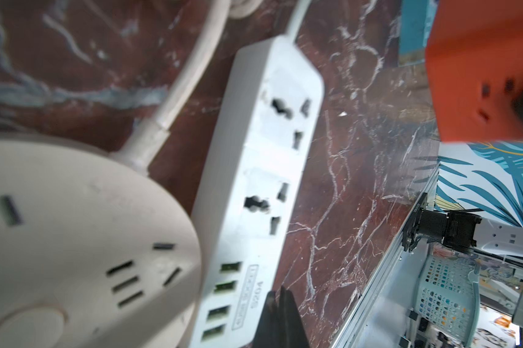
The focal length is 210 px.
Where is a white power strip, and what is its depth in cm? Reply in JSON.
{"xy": [265, 177], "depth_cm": 11.0}
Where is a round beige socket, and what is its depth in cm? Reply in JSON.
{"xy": [64, 237], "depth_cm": 5.9}
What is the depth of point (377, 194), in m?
0.336
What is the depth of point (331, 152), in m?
0.209
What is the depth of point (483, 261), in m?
0.813
